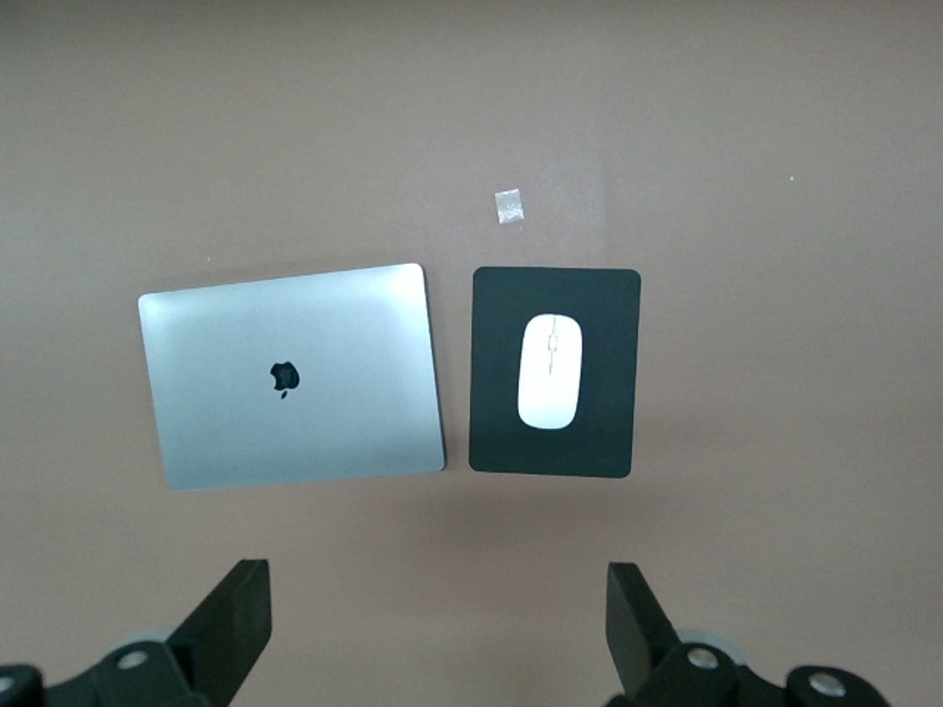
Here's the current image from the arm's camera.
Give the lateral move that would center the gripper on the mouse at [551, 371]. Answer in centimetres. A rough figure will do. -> 8 centimeters to the right
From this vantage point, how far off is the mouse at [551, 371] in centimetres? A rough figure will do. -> approximately 56 centimeters
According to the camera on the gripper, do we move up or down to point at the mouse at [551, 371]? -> up
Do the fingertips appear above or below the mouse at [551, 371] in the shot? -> below
